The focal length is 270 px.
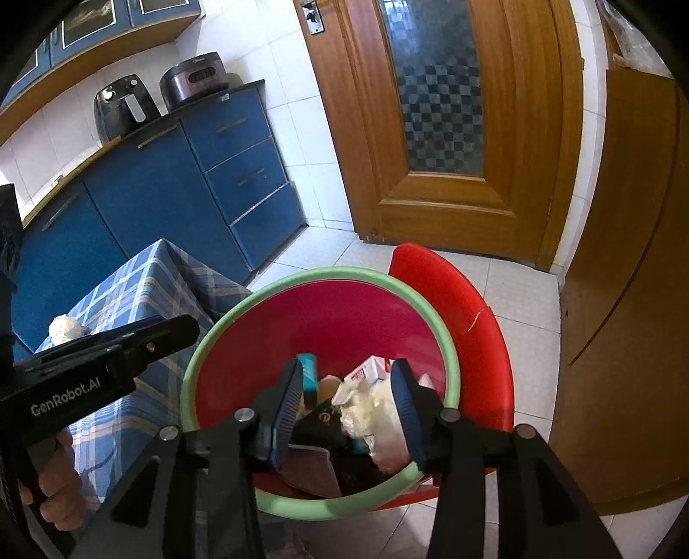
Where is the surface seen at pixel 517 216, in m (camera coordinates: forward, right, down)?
(0.720, 0.579, -0.274)

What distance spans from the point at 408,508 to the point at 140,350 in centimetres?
62.6

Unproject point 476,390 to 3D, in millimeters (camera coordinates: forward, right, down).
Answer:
(191, 110, 76)

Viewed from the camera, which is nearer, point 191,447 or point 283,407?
point 191,447

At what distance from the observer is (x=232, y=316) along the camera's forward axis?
26.6 centimetres

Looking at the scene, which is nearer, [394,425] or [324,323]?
[394,425]

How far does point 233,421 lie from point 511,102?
86.0cm

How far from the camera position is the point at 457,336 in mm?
237

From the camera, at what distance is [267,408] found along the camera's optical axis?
0.272ft

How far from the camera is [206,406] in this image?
0.20m

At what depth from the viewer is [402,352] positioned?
296 mm

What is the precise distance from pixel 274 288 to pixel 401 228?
78.5 cm

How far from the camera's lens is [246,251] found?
1035 mm

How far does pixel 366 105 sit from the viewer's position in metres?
0.66

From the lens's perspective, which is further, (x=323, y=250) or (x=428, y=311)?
(x=323, y=250)

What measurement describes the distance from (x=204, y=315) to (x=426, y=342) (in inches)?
12.43

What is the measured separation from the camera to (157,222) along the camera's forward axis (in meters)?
0.67
